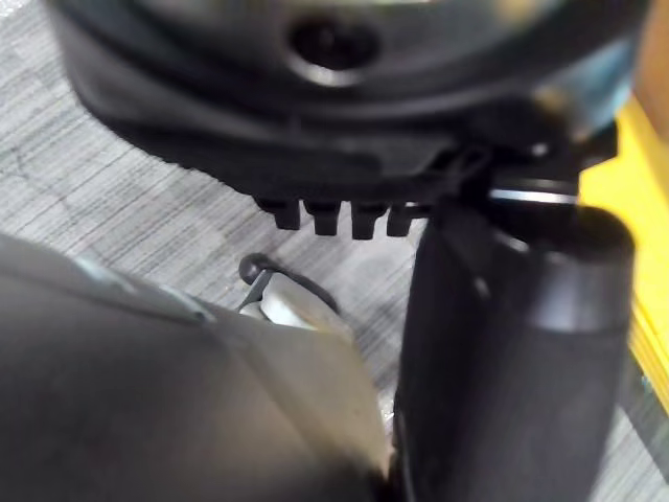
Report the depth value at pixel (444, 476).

approximately 5.4 cm

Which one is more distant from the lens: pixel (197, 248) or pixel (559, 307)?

pixel (197, 248)

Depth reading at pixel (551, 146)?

approximately 5.0 cm

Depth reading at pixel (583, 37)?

approximately 3.8 cm

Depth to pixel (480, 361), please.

approximately 4.7 cm

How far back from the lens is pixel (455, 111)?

approximately 4.5 cm

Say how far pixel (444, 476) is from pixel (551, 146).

approximately 5.8 cm

